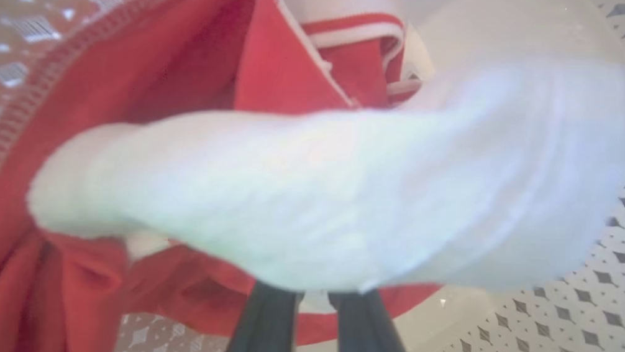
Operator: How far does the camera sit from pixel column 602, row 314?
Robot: ~13.0 cm.
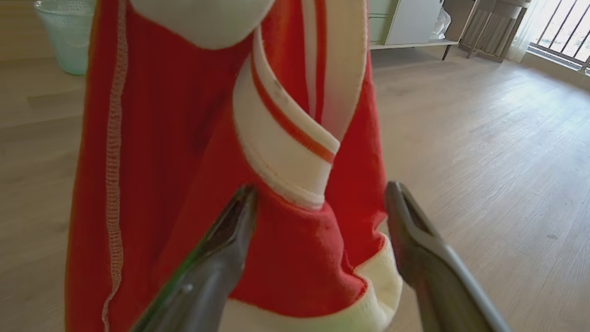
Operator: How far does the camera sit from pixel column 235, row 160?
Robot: ~12.5 cm.
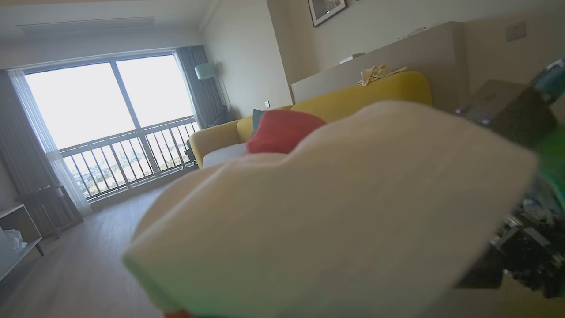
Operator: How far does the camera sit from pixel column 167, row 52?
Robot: ~334.4 cm.
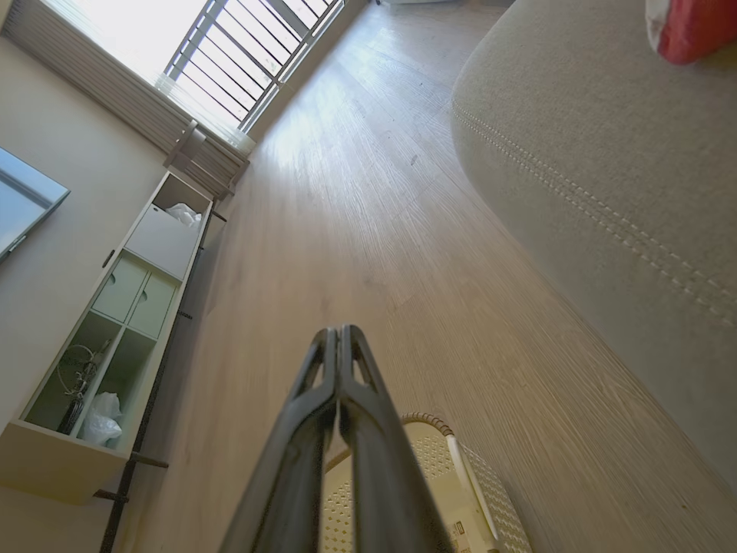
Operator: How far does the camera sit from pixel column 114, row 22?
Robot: ~276.4 cm.
